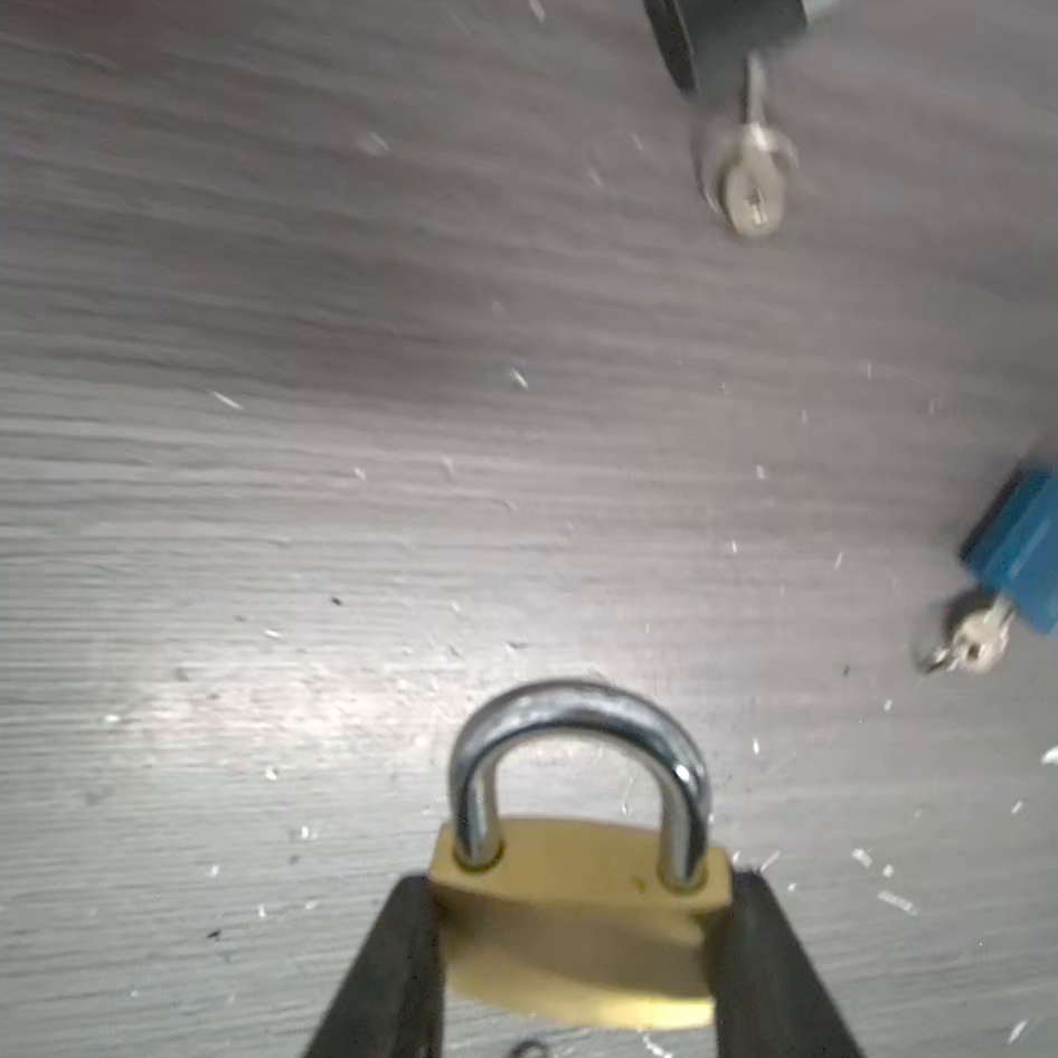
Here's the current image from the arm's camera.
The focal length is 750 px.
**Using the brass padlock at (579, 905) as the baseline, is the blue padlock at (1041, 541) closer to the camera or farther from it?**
farther

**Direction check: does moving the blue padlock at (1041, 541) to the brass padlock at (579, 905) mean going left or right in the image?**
left

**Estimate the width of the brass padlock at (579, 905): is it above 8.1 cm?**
no

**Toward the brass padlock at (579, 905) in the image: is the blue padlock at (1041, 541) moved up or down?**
down

